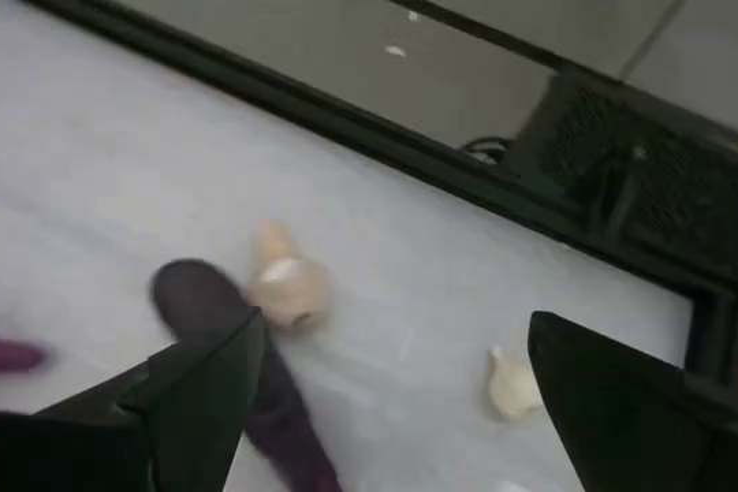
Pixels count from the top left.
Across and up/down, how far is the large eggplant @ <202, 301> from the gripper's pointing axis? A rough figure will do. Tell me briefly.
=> Go 9 centimeters left and 4 centimeters down.
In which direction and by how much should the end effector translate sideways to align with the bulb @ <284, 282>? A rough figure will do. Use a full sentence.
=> Measured left/right from the fingertips, the bulb @ <284, 282> sits 5 centimeters left.
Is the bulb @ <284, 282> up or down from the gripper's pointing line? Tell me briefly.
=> Go down.
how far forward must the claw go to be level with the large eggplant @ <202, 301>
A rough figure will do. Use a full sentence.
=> Only counting the approach direction, the large eggplant @ <202, 301> is forward of the fingertip plane by 10 centimeters.
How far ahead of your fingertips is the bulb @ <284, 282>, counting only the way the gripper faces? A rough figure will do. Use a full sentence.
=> In the pointing direction, the distance still to close between the jaws and the bulb @ <284, 282> is 11 centimeters.
